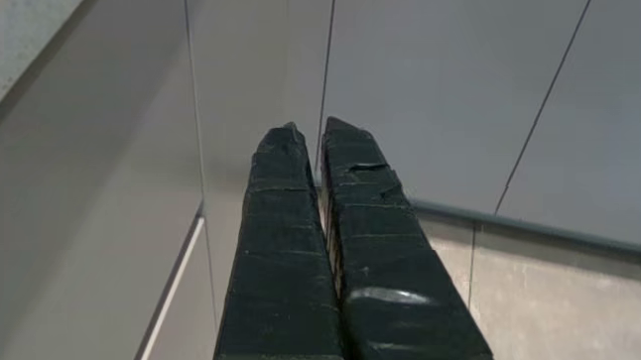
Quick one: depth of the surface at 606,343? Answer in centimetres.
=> 104.4
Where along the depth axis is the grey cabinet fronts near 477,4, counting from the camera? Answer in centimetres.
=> 81.6
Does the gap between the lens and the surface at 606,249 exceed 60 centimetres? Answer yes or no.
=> Yes
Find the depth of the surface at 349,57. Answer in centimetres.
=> 90.4
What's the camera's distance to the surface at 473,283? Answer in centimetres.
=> 108.7
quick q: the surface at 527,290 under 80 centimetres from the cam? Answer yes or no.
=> No
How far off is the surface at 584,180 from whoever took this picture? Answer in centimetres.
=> 99.2
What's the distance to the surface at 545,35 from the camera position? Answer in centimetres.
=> 83.0
